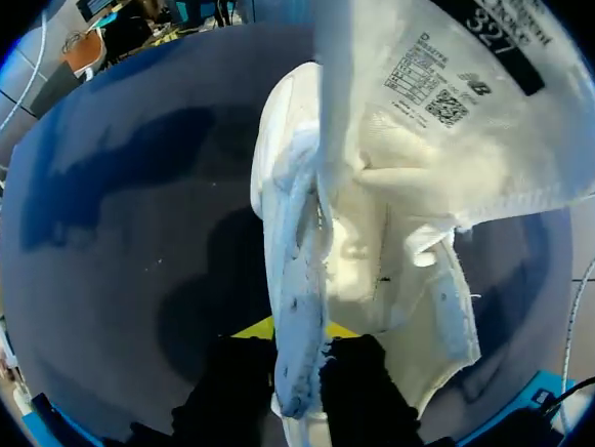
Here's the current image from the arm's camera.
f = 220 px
The spot at <209, 91> lies at roughly 0.176 metres from the camera.
The depth at the spot at <262, 290> is 0.152 metres.
The direct distance between the spot at <181, 319> and the spot at <262, 290> works out to 0.074 metres.
Measured from the camera, the spot at <186, 275> is 0.150 metres away.
The spot at <162, 390> sits 0.130 metres from the camera.
The camera is separated from the spot at <134, 317> by 0.140 metres.
